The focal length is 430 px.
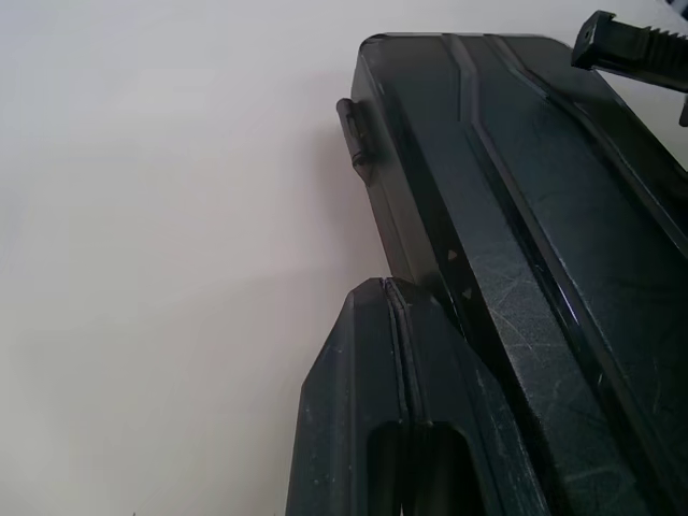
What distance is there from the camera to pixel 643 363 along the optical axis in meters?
0.07

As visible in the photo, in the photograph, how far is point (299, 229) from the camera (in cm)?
12.6

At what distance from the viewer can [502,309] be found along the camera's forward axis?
3.08 inches

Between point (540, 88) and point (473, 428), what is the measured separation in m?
0.10

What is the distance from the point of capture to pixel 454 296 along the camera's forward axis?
0.263 feet

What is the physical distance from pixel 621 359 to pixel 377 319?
44 millimetres

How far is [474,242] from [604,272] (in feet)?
0.09

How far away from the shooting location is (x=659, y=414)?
0.228ft

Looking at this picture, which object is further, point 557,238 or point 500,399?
point 557,238

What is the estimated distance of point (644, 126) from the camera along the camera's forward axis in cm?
11.9

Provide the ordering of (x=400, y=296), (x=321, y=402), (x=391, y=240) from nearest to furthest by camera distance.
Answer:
(x=321, y=402) < (x=400, y=296) < (x=391, y=240)

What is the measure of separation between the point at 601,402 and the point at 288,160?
0.11 metres

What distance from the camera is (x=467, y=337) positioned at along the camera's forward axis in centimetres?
7.8

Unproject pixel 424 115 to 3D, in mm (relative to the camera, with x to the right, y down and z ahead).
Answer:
(21, -37, 108)

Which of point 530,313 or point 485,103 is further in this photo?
point 485,103

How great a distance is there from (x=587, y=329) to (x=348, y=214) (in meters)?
0.07

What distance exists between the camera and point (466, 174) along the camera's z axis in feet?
0.32

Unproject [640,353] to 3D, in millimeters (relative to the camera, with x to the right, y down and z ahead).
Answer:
(53, 17, 75)

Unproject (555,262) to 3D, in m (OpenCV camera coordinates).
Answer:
(0.042, 0.001, 0.085)

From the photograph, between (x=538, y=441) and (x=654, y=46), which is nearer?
(x=538, y=441)

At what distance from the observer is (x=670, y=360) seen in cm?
7.5

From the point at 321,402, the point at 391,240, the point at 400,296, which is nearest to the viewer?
the point at 321,402
